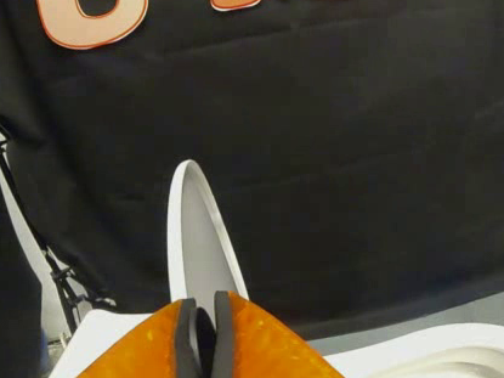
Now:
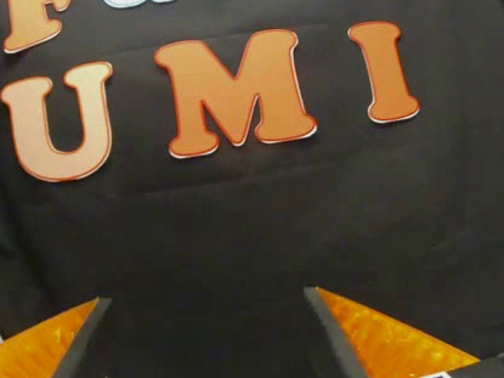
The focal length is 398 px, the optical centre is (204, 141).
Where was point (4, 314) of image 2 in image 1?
[36, 209]
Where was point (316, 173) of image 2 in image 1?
[360, 27]
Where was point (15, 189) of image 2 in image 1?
[41, 68]
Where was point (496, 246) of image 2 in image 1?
out of view
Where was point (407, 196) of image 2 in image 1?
[448, 60]
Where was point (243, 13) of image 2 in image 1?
out of view
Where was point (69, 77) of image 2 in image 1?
out of view
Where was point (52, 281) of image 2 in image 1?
[90, 162]
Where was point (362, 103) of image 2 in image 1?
out of view
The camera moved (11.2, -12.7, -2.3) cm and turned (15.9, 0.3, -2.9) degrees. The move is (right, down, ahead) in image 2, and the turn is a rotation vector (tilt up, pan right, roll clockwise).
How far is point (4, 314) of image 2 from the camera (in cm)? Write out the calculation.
In image 1: (36, 209)
Lens distortion: too large to triangulate
Depth by eye ≈ 106.2 cm
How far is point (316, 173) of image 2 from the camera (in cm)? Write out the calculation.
In image 1: (360, 27)
Lens distortion: too large to triangulate
Depth by eye ≈ 98.8 cm
